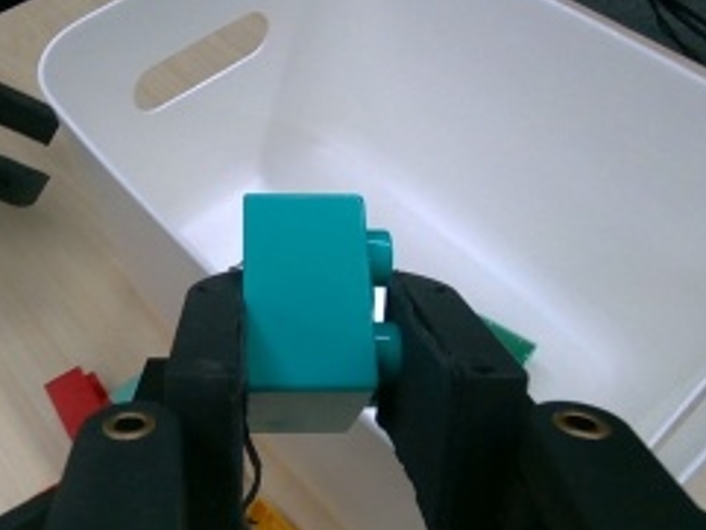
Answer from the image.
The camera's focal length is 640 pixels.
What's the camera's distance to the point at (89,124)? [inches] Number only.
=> 10.8
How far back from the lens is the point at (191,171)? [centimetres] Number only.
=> 35.1
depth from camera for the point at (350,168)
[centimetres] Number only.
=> 40.0
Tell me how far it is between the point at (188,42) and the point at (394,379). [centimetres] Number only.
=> 24.8
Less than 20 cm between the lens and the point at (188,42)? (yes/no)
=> No
